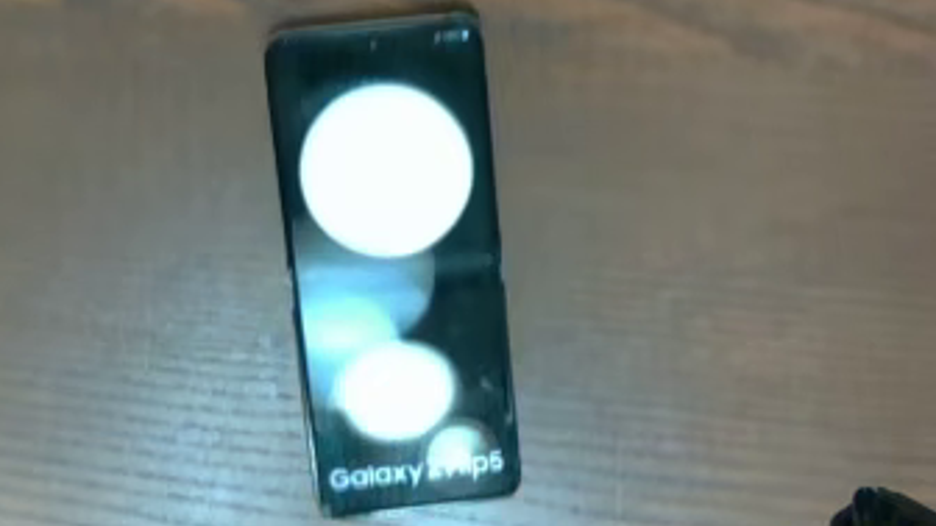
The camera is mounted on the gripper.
- How wide do my fingers need to spread to hold the phone near (374, 82)?
(1) 6.9 centimeters
(2) 1.5 centimeters
(3) 3.2 centimeters
- 1
- Give the true size of the phone near (374, 82) along its longest axis.
(1) 7.8 centimeters
(2) 16.1 centimeters
(3) 3.8 centimeters
- 2
- how far away is the phone near (374, 82) from the camera in this shot
(1) 56.7 centimeters
(2) 28.8 centimeters
- 2
